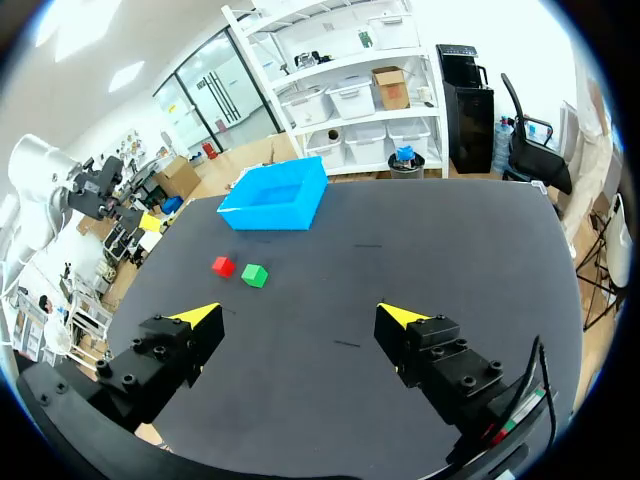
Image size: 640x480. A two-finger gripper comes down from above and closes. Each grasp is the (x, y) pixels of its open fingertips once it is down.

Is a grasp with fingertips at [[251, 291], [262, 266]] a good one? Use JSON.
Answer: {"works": true}

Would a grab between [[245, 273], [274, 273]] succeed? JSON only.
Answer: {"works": true}

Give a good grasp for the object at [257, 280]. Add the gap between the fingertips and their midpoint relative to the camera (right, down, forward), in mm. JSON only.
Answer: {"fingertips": [[257, 290], [267, 267]], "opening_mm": 47, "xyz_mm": [-81, 80, 363]}

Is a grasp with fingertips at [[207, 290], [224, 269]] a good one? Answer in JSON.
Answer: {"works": false, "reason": "finger_hits_object"}

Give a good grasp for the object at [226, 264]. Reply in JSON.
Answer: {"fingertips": [[216, 279], [234, 258]]}

